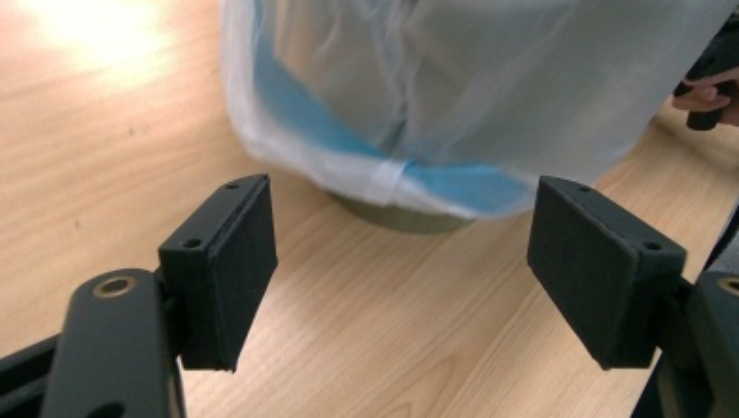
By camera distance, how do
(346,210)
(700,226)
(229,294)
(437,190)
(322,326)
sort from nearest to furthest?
(229,294)
(437,190)
(322,326)
(346,210)
(700,226)

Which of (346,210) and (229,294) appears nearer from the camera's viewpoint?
(229,294)

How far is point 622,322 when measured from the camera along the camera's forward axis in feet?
0.247

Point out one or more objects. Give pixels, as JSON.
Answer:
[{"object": "plastic bag", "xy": [490, 74]}]

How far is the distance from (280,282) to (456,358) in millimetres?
117

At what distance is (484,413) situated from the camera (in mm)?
231

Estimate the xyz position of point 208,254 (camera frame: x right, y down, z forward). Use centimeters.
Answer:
(-2.9, 0.8, 7.4)

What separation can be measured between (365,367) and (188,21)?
0.341 m

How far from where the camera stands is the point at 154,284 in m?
0.072

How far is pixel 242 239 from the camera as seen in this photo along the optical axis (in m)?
0.088

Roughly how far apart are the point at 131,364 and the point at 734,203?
0.497 m

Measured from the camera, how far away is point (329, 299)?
25.3cm

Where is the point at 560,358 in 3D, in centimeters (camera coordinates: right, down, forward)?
(12.3, 9.7, 25.9)

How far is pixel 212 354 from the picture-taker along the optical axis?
0.258 ft

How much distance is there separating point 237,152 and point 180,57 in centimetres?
11.5

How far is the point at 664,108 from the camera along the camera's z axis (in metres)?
0.445

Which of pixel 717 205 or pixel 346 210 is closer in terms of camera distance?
pixel 346 210

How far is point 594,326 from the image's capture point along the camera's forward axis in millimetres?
82
